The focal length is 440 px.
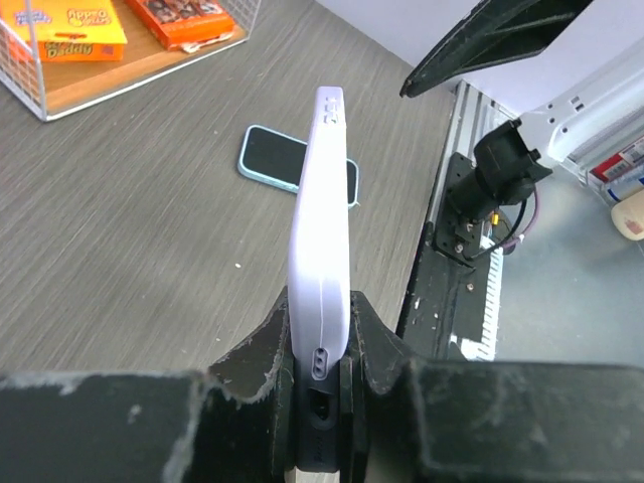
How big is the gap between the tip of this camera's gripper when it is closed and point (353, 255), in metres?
0.373

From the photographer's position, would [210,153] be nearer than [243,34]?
Yes

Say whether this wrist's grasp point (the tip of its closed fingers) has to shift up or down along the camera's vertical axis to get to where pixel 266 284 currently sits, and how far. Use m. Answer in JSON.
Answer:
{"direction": "down", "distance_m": 0.026}

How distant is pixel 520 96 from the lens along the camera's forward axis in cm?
80.3

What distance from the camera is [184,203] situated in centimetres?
46.1

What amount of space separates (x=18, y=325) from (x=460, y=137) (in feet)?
2.128

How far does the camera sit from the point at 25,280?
0.368 meters

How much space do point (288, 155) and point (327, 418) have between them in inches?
18.22

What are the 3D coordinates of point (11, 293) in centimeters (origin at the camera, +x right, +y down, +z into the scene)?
(-25.4, 4.2, 35.9)

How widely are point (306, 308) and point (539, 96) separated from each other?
85.6 centimetres

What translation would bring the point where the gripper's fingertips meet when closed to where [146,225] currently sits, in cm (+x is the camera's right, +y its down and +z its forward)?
(-17.4, -3.4, 28.3)

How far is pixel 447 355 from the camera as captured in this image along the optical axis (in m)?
0.505

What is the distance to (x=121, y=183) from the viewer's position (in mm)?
443

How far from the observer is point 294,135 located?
572 millimetres

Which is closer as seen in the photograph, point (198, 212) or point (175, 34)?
point (198, 212)

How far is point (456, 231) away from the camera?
23.35 inches

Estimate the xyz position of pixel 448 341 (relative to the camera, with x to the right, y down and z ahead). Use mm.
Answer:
(151, 120, 515)

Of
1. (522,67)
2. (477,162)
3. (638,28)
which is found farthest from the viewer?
(522,67)

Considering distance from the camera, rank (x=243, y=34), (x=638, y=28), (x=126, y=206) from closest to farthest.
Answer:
1. (x=126, y=206)
2. (x=243, y=34)
3. (x=638, y=28)

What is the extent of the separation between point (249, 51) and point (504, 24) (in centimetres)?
50.2

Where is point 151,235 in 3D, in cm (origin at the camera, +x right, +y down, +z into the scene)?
(-16.7, -0.5, 43.0)

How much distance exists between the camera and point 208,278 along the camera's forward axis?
0.434 m

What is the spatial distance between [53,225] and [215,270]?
14.9 cm

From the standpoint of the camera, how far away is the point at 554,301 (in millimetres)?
627

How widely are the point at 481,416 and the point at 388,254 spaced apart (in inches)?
20.37

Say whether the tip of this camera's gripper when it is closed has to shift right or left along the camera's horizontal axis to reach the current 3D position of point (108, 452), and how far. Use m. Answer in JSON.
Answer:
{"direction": "left", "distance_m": 0.016}
